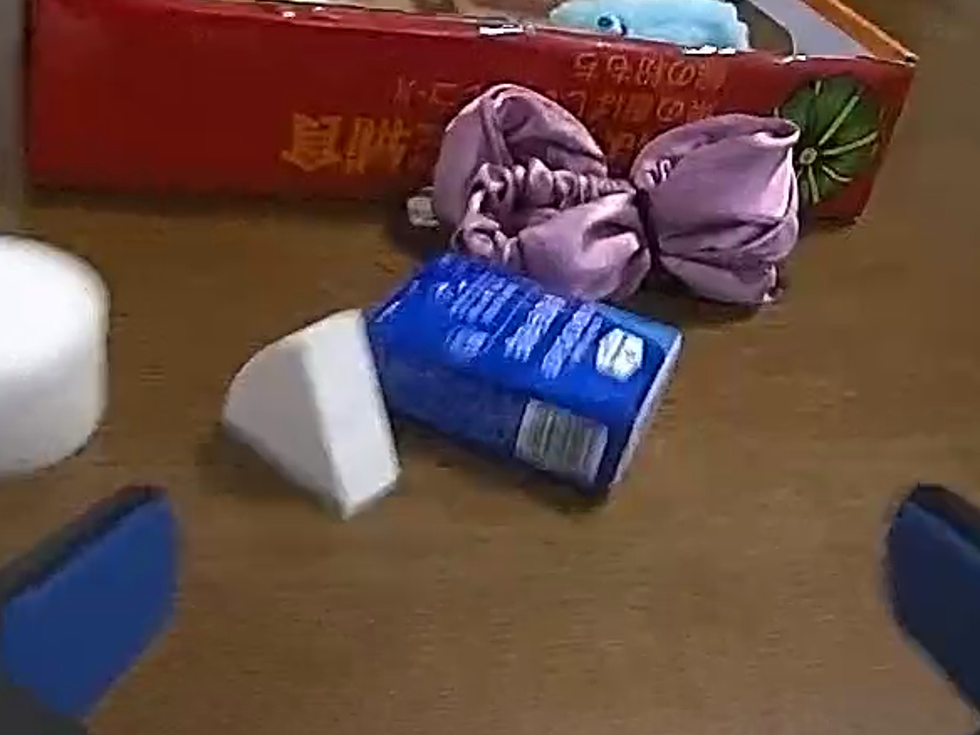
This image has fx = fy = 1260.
If the photo were rotated 180 degrees, which side of the white wedge sponge would the purple satin scrunchie bow be on, left or right? left
Scanning the picture right to left like Arabic text, which would you reach first, the purple satin scrunchie bow or the white wedge sponge? the purple satin scrunchie bow
Which side edge of the image, right or left, would the red cardboard box at column 207, row 98 reach if pushed sideways along the longest route out? right
